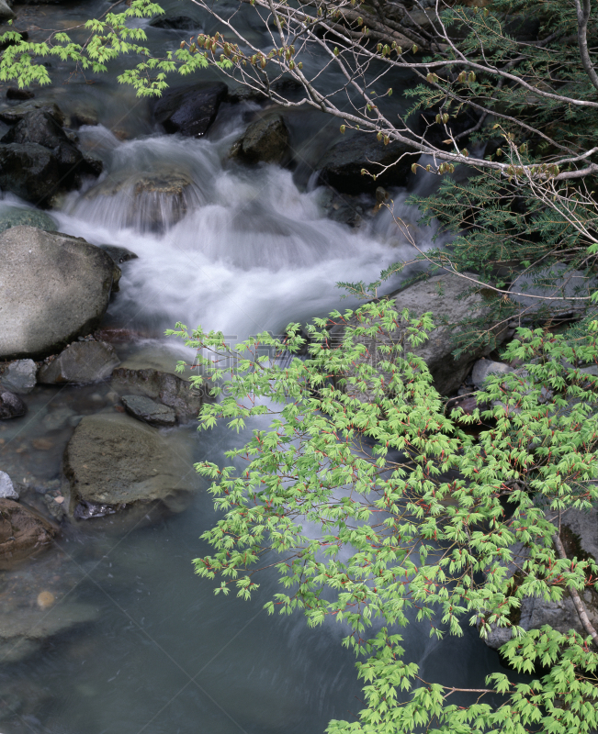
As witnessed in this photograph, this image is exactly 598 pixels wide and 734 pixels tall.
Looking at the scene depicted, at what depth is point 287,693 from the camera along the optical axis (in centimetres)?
458

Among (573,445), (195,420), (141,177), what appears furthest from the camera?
(141,177)

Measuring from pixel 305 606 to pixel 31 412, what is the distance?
13.9ft

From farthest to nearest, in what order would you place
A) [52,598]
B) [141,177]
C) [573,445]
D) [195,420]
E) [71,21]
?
[71,21]
[141,177]
[195,420]
[52,598]
[573,445]

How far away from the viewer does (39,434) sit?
6.16 metres

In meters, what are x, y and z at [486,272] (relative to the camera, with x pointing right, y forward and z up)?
(2.24, 6.41, 1.13)

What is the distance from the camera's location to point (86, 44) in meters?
8.80

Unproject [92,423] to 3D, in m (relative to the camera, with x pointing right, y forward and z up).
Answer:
(-2.34, 6.08, -0.64)

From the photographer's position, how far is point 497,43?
6473 millimetres

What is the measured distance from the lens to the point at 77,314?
718cm

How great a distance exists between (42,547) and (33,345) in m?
2.87

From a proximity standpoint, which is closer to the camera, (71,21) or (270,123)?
(270,123)

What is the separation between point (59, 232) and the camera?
26.1 ft

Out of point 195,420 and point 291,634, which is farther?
point 195,420

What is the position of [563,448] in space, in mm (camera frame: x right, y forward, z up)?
(1848, 3746, -568)

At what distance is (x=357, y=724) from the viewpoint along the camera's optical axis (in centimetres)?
310

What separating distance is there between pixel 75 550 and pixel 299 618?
2.26 m

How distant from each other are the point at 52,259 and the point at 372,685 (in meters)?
6.43

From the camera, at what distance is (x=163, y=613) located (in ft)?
16.2

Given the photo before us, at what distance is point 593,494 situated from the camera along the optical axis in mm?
3613

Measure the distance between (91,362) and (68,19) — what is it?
10092 millimetres

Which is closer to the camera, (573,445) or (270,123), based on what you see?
(573,445)

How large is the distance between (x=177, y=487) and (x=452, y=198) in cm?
472
